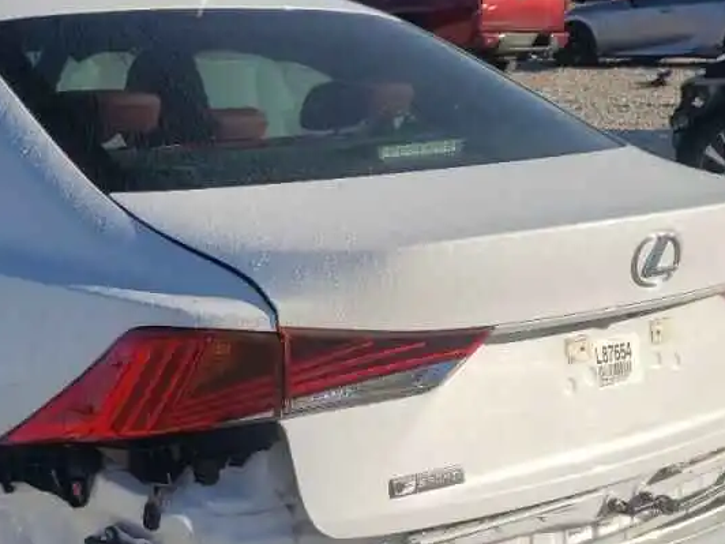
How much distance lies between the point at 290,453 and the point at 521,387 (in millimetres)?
448

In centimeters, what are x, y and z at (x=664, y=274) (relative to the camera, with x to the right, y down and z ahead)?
(52, 1, 262)

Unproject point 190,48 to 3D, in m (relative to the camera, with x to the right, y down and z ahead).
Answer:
(-0.36, -0.47, 3.12)

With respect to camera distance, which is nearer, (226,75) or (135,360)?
(135,360)

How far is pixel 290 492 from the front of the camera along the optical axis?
7.14 feet

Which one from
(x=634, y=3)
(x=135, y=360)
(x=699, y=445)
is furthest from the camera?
(x=634, y=3)

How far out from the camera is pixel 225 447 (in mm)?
2161

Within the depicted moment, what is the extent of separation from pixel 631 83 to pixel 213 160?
17.5 metres

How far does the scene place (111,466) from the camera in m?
2.20

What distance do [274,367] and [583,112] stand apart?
13.8 meters

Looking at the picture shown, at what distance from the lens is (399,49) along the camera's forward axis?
3.47 meters

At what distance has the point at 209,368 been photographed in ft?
7.03

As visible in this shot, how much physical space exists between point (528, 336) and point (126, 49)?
3.66ft

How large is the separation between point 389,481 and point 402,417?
10cm

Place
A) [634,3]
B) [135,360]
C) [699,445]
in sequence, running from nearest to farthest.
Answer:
[135,360], [699,445], [634,3]

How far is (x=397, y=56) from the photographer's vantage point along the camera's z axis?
3420 mm

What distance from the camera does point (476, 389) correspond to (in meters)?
2.36

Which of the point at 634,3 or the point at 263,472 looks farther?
the point at 634,3

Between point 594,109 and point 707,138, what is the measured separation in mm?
7583

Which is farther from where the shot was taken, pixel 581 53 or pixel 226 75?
pixel 581 53

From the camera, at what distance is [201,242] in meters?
2.32

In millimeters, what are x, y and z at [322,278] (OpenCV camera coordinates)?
(-61, 11, 2228)

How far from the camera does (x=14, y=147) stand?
8.58 ft
